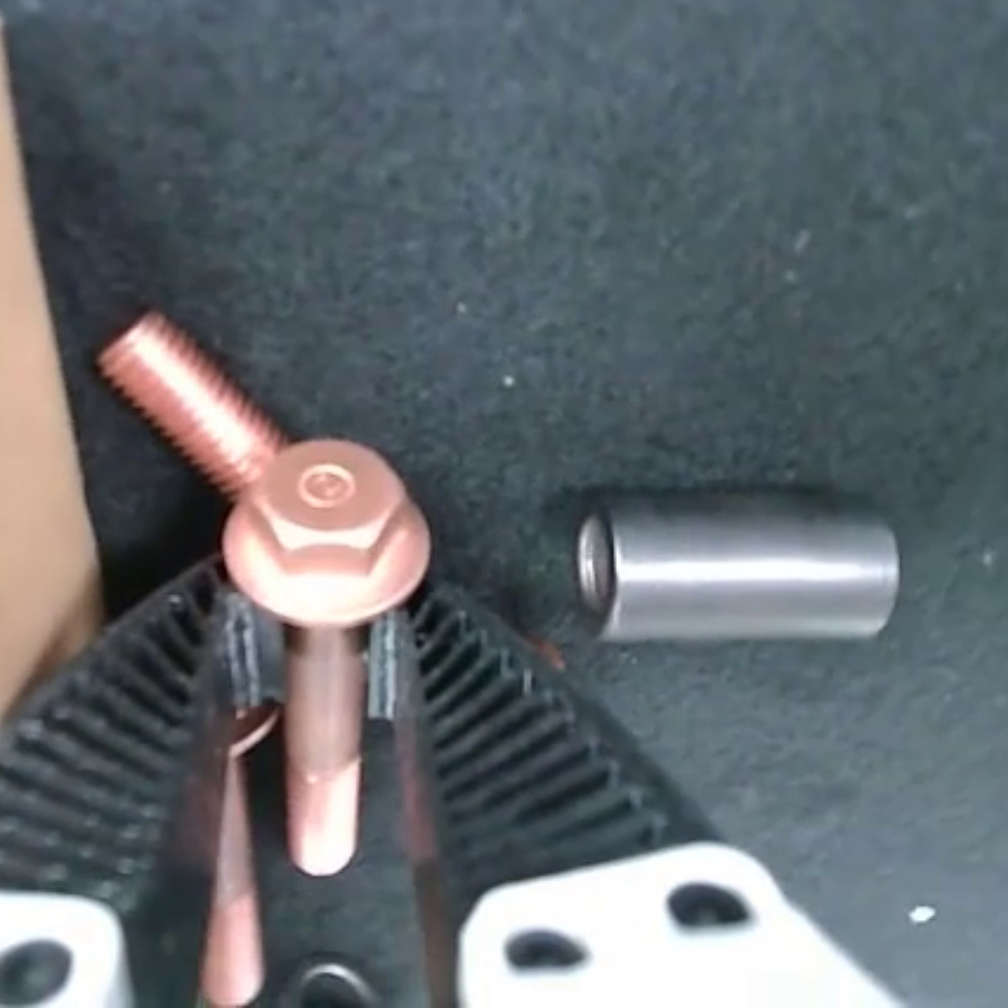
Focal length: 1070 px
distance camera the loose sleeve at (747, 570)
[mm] approximately 118 millimeters
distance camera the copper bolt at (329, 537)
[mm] approximately 104 millimeters
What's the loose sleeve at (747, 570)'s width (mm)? approximately 17 millimeters
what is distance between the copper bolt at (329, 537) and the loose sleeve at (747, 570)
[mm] approximately 47 millimeters
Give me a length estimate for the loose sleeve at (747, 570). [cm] approximately 3.5 centimeters
